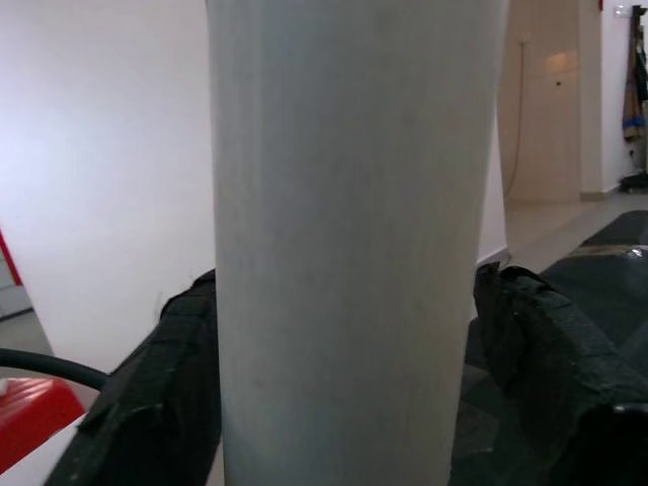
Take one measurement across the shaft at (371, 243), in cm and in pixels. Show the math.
True size ~ 4.1 cm
Endpoints: (216, 243), (479, 243)
Apparent size = 479 - 216 = 263 px
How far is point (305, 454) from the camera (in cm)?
6.1
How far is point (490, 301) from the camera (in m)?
0.09
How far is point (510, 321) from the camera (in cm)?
7.8
